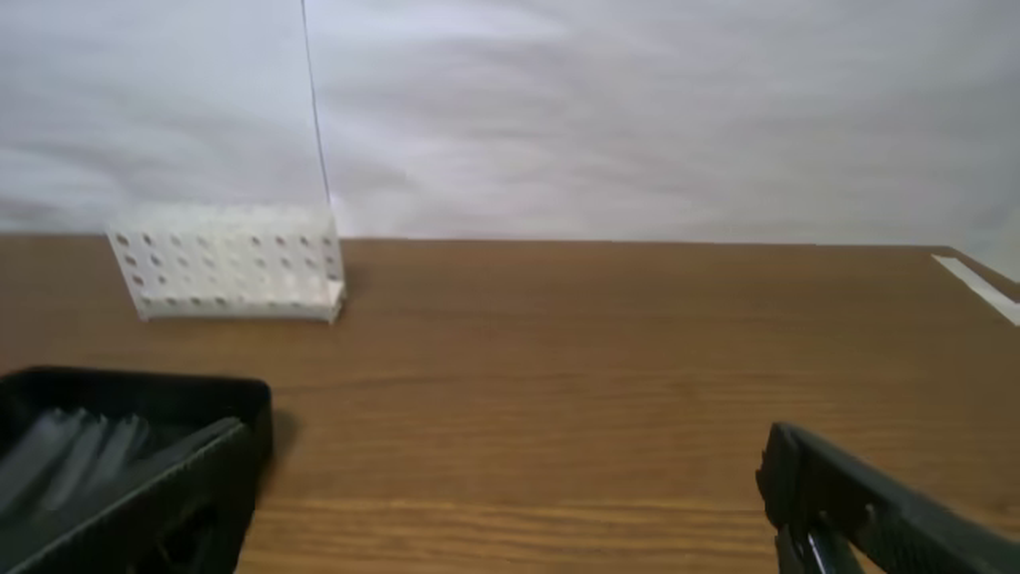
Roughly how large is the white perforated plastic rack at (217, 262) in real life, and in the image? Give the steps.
True span ≈ 18.8 cm
Edge pixels: (118, 262), (341, 264)
Span in pixels = √((341 - 118)² + (264 - 262)²) = 223 px
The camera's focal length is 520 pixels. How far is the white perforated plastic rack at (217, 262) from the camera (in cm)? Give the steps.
Depth = focal length · true span / span in pixels = 520 · 18.8 / 223 = 43.8 cm
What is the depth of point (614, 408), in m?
0.383
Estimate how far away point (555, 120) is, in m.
0.578
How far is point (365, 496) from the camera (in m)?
0.312
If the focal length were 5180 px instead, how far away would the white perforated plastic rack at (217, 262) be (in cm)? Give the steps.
Depth = focal length · true span / span in pixels = 5180 · 18.8 / 223 = 436.7 cm
